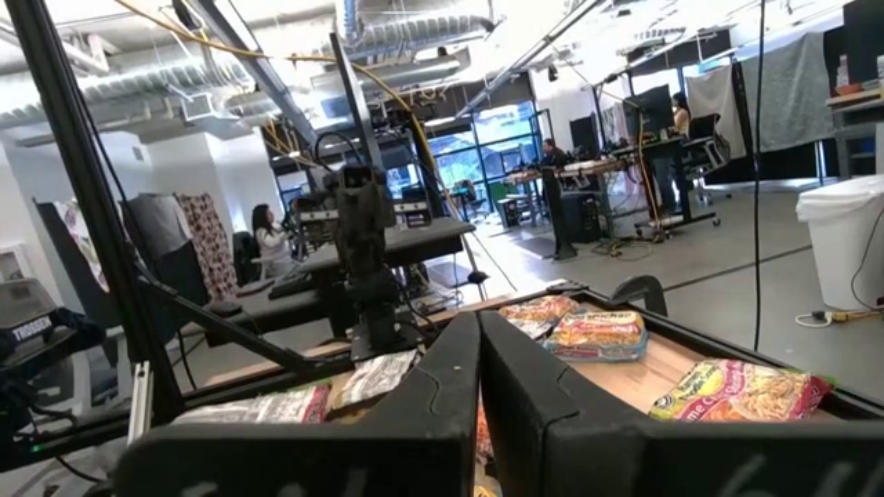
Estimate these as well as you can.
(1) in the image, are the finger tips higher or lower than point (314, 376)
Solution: In the image, the finger tips appear higher than point (314, 376).
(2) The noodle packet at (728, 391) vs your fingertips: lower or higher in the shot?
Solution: The noodle packet at (728, 391) is lower in the shot.
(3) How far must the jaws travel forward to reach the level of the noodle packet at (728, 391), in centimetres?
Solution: It's 22.3 cm.
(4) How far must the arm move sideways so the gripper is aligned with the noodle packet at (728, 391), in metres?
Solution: Something like 0.240 m to the right.
